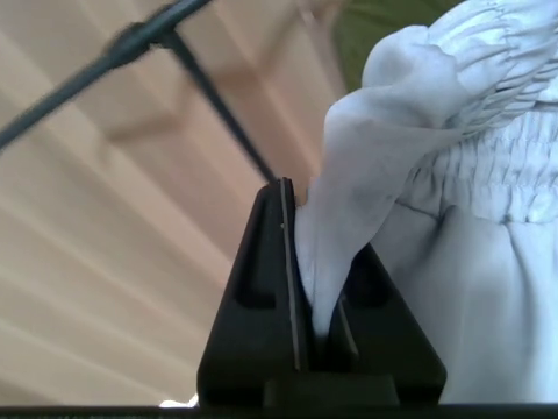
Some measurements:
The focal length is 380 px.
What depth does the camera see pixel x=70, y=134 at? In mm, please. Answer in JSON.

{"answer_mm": 607}

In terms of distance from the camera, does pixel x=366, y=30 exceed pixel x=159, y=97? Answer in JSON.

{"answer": false}

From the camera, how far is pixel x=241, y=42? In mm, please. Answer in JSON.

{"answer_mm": 572}

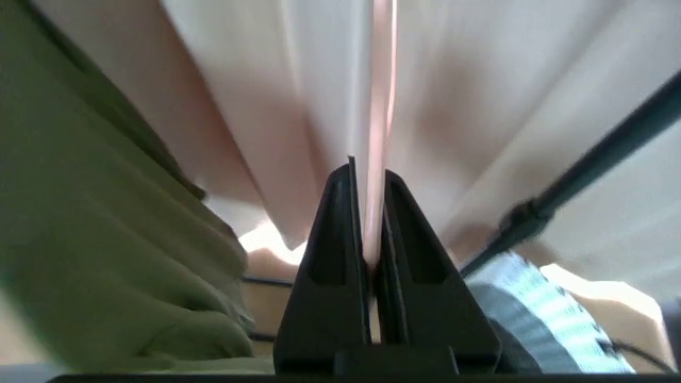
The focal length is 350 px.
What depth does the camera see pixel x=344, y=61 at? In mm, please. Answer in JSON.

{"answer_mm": 398}

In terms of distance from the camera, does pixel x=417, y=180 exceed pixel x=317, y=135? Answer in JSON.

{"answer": true}

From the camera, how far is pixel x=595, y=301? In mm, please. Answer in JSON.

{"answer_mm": 1024}

